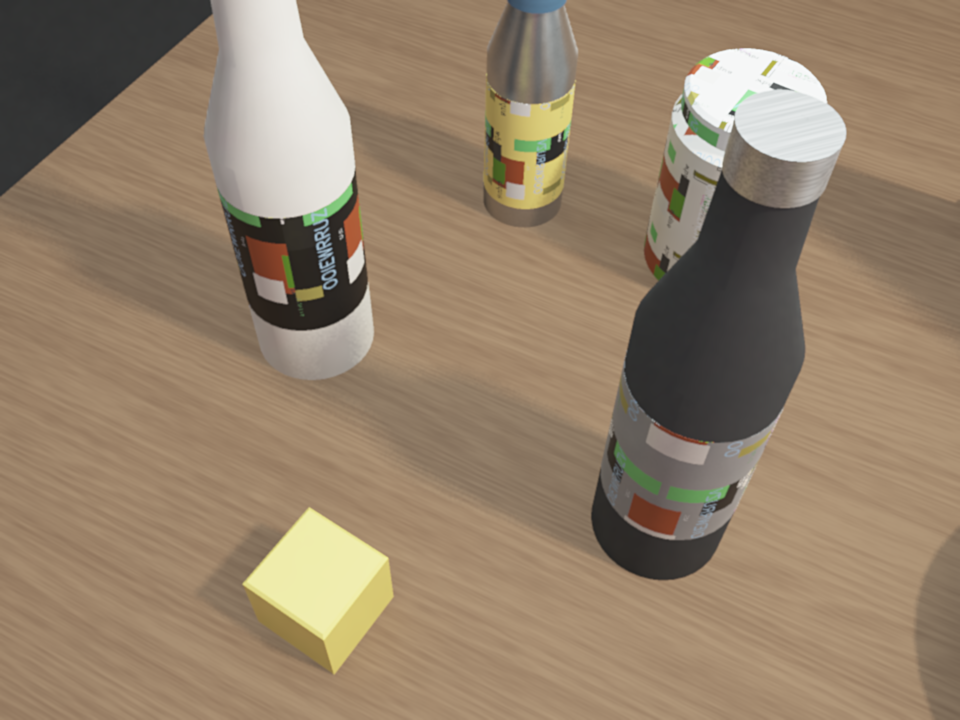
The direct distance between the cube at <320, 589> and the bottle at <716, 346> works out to 18.3cm.
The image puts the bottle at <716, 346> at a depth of 31.3cm.
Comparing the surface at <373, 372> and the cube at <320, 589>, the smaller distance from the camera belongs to the cube at <320, 589>.
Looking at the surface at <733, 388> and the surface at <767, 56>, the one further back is the surface at <767, 56>.
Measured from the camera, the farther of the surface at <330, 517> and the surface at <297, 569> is the surface at <330, 517>.
